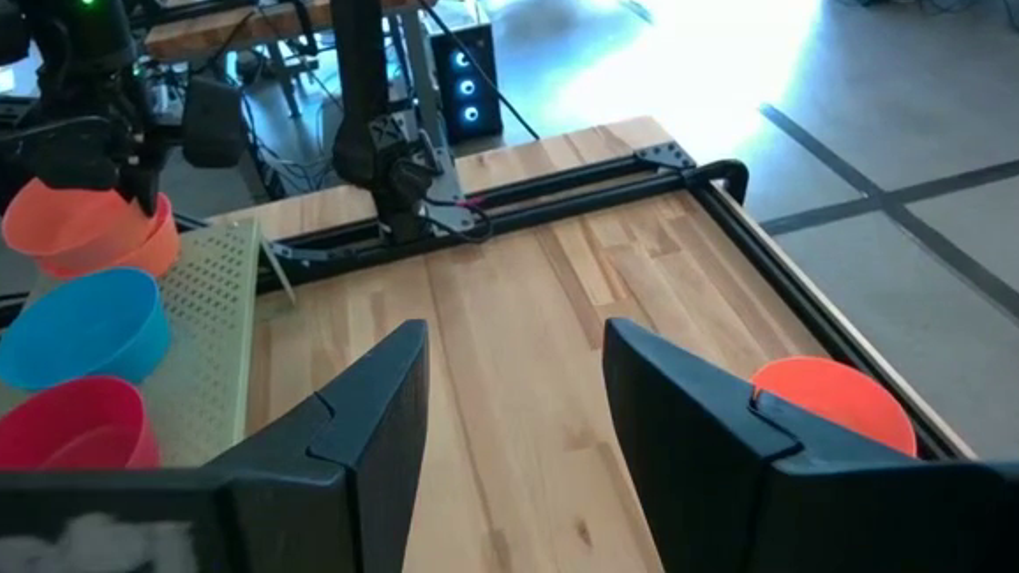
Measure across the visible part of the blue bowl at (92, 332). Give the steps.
Real size ≈ 12.5 cm
Opposite edges: (3, 334), (167, 323)
Size in the image = √((167 − 3)² + (334 − 323)²) = 164 px
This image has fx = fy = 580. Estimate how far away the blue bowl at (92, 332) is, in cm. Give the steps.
Depth = focal length × real size / size in the image = 580 × 12.5 / 164 = 44.2 cm
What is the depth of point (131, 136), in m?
0.41
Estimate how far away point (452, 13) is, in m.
2.39
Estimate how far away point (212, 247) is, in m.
0.56
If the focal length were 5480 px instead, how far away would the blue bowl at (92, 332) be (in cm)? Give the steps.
Depth = focal length × real size / size in the image = 5480 × 12.5 / 164 = 417.7 cm
